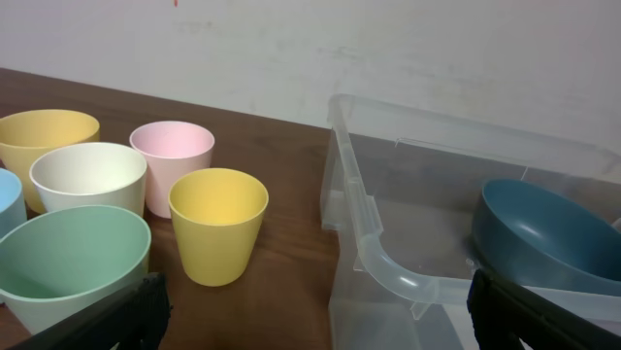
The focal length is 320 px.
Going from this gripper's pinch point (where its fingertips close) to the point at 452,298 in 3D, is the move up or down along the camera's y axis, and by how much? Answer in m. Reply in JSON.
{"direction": "down", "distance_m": 0.026}

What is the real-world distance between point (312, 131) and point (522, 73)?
0.39m

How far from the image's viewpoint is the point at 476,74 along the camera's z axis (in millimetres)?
566

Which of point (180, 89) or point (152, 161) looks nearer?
point (152, 161)

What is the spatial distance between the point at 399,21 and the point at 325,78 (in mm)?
152

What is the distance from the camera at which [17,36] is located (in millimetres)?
531

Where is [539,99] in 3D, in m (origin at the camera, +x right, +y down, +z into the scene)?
(0.429, -0.144, 0.591)

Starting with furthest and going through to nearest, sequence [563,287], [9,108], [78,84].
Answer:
[78,84], [9,108], [563,287]

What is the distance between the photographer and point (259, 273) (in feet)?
0.99

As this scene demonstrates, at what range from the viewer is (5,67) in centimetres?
55.8

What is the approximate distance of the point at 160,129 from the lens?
335 mm

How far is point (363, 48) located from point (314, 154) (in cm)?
20.2

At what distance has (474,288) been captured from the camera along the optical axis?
82mm

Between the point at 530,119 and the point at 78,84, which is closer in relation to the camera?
the point at 78,84

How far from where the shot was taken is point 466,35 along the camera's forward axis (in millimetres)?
531

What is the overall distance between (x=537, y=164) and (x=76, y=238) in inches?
19.72

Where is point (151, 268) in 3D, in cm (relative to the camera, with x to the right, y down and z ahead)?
(-14.5, 8.3, 28.1)

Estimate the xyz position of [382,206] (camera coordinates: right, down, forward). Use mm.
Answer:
(95, 42, 429)

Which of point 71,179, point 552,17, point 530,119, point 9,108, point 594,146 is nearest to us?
point 71,179

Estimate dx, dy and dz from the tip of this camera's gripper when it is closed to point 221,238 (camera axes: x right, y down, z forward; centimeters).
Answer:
(-6.8, 1.3, 14.1)

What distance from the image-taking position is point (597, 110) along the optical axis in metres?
0.60

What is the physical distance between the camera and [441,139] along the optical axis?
0.39 metres

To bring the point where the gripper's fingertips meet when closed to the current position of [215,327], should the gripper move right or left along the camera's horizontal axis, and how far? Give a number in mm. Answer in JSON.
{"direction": "left", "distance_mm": 76}

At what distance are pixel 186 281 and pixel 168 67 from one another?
16.77 inches

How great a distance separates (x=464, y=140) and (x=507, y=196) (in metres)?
0.10

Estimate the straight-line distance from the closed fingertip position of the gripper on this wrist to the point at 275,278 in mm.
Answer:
216

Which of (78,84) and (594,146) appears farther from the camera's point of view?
(78,84)
